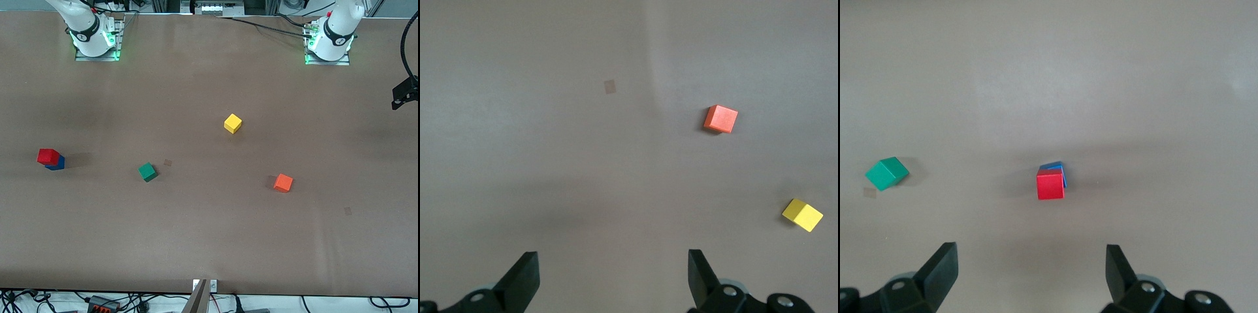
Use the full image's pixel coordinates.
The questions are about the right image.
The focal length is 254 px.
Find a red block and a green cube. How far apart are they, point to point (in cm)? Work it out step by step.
Red block: at (1049, 183), depth ≈ 46.9 cm
Green cube: at (886, 174), depth ≈ 52.3 cm
Gap across the image ≈ 34.1 cm
Depth gap = 52.3 − 46.9 = 5.4 cm
Distance = √(gap across the image² + depth gap²) = √(34.1² + 5.4²) = 34.5 cm
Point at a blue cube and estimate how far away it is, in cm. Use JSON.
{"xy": [1058, 166], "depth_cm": 52.0}
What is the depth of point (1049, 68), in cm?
52.7
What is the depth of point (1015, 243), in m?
0.59
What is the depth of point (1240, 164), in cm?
55.1
